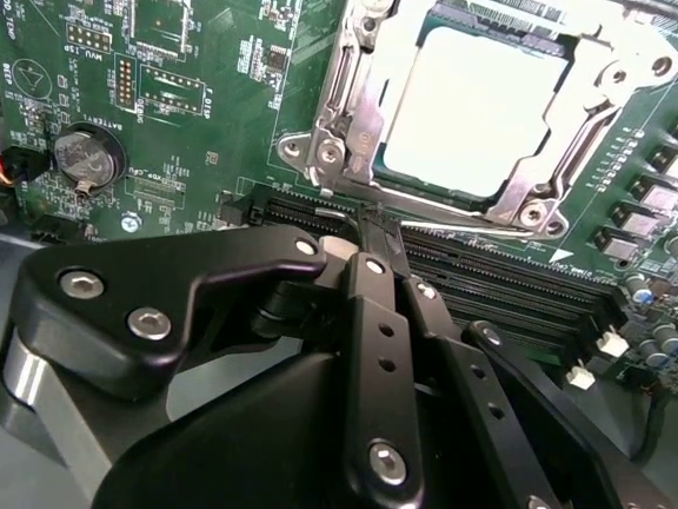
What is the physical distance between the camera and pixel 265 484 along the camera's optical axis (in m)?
0.062

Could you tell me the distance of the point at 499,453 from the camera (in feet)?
0.243

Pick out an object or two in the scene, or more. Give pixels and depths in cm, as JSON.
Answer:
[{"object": "shiny cover", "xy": [471, 113], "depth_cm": 13.3}]

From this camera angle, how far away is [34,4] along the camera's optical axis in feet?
0.437

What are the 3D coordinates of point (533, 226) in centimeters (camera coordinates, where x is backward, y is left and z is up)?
(-15.7, -6.6, 0.9)

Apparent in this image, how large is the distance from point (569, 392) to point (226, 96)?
177mm

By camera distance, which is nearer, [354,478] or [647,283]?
[354,478]

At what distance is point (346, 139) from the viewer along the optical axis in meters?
0.142

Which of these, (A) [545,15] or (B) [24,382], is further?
(A) [545,15]

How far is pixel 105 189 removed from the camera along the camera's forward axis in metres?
0.162

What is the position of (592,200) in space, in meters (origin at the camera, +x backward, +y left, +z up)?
(-0.155, -0.085, 0.018)

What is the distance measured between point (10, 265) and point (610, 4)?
0.679 feet

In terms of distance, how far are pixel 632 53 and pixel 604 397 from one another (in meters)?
0.140

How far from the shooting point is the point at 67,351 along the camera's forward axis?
6.9cm

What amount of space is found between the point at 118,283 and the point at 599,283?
166 mm

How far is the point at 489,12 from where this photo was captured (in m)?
0.122

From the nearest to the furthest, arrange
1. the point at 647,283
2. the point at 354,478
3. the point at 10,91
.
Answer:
1. the point at 354,478
2. the point at 10,91
3. the point at 647,283

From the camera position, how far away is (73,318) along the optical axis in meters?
0.068
